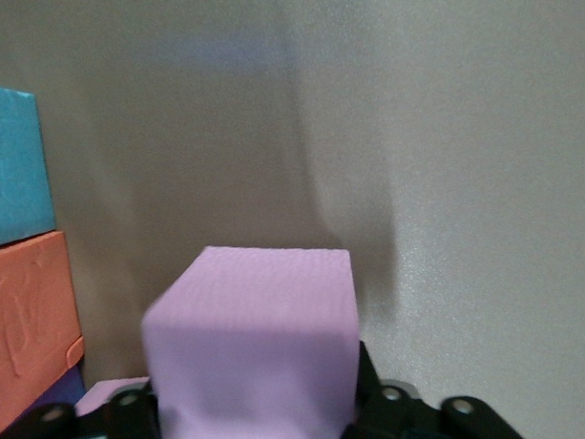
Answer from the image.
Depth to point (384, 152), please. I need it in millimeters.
Looks like 151 mm.

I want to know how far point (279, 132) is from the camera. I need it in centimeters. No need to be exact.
15 cm, roughly.

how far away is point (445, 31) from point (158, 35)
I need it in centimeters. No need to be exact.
Close to 11 cm.

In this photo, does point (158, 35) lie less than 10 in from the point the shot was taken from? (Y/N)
Y

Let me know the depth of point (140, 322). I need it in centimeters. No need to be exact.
Its depth is about 17 cm.

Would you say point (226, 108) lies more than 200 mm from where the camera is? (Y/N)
N

